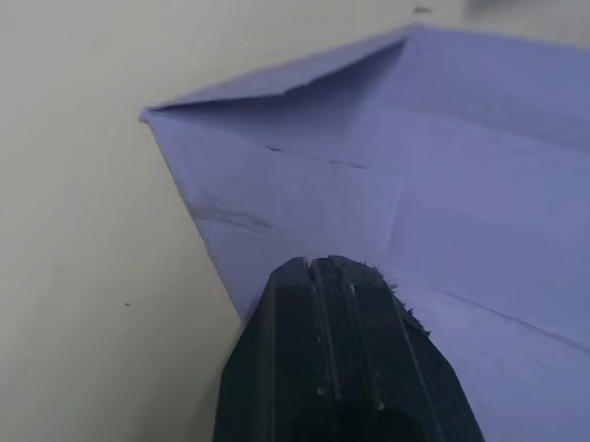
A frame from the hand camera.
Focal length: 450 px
How far from the camera would you say pixel (290, 244) is (inches)? Answer in JSON.
=> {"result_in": 4.1}
How far is pixel (148, 134) from me, looking through this camera (inches)? Answer in JSON.
=> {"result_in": 4.9}
Is pixel (432, 361) located more distant from the camera compared to pixel (232, 167)? Answer in JSON.
=> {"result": false}
How far away does pixel (282, 234) sit from the point where this was shot (inches)? Answer in JSON.
=> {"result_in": 4.1}
How far does pixel (385, 258) lie from the point of view of this shot (inches)? Answer in JSON.
=> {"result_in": 4.1}
Length of the straight line joining pixel (432, 361) and pixel (290, 244) (inches)? Answer in JSON.
=> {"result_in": 1.8}
How far does the camera sit from pixel (416, 249) (inches)? Answer in JSON.
=> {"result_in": 4.2}
